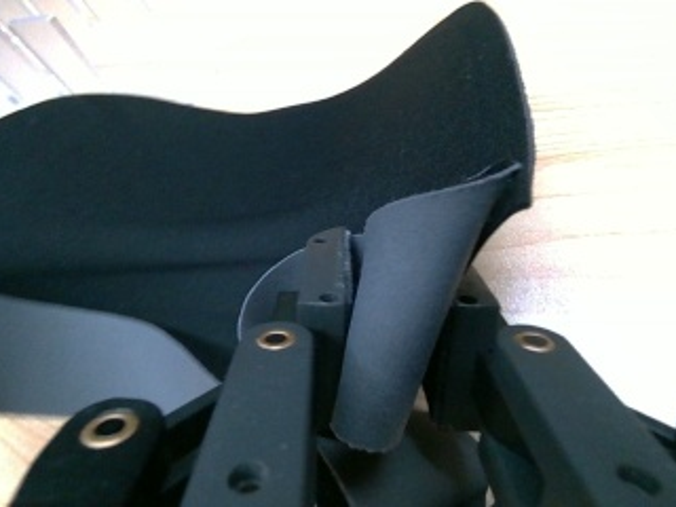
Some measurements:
closer one? point <94, 484> / point <615, 301>
Answer in a sentence.
Point <94, 484> is nearer the lens.
How far are point <3, 68> and point <615, 301> from each other? Answer in a sentence.
I'd say 256 mm.
I'd like the distance from the camera to point <3, 68>. Tell me briefly.
204 mm, roughly.
Between point <480, 269> and point <662, 309>, how far is it? Tell me briefly.
Around 46 mm, point to point.
Could you estimate how far point <480, 269> is from the camera? Tell me briefly.
Looks like 135 mm.
Point <662, 309> is how far from the camera? Answer in a sentence.
It's roughly 114 mm from the lens.
Say the depth of point <366, 100>. Tell me briefly.
Somewhere near 189 mm.
Please tell me the depth of point <205, 64> as seen from the camera. Answer in a sentence.
The depth is 251 mm.
